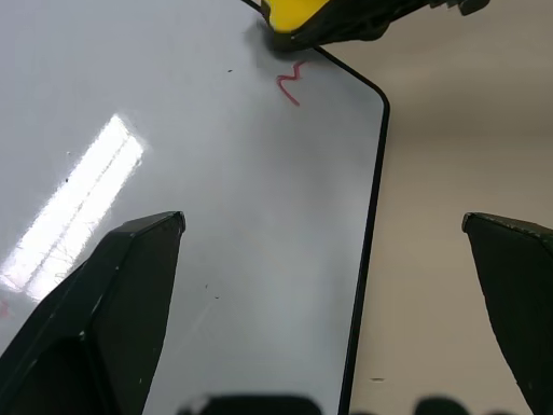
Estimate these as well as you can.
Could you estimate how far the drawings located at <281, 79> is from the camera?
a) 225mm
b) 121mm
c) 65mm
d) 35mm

a) 225mm

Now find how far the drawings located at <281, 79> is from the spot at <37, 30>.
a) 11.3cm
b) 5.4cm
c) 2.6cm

a) 11.3cm

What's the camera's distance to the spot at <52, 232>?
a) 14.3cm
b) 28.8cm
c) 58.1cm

a) 14.3cm

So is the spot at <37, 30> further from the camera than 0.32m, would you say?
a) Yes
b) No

b) No

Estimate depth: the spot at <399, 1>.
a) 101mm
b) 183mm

b) 183mm

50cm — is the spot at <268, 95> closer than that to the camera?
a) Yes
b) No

a) Yes

